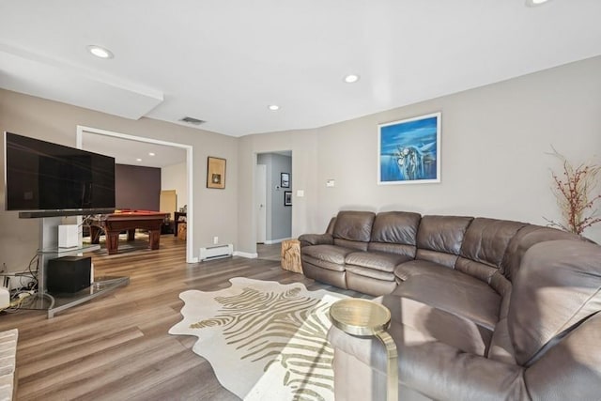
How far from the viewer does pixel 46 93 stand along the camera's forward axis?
115 inches

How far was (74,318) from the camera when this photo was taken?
2.35 metres

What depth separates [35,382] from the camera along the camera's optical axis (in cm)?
153

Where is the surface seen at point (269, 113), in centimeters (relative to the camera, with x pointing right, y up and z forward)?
(-48, 133, 381)

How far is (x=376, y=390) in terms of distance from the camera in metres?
0.95

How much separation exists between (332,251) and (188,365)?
203cm

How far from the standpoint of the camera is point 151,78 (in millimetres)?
2725

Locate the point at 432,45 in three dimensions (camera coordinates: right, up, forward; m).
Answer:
(1.12, 1.31, 2.12)

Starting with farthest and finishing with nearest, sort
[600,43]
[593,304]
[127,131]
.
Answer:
[127,131]
[600,43]
[593,304]

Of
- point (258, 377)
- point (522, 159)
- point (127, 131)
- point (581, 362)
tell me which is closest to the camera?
point (581, 362)

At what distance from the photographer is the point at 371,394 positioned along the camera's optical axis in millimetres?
963

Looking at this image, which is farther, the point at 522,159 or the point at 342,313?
the point at 522,159

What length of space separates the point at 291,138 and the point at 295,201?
1.18 meters

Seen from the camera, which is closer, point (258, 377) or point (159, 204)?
point (258, 377)

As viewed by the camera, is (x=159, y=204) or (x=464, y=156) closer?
(x=464, y=156)

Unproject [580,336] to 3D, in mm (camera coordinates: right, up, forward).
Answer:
(711, -345, 635)

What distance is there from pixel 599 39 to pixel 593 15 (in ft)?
1.45

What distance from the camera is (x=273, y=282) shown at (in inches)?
136

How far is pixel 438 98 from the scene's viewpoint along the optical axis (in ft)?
10.5

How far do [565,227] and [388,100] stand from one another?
229cm

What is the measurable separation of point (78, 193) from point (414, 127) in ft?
14.0

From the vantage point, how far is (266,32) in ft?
6.43

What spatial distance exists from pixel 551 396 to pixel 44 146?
391 centimetres
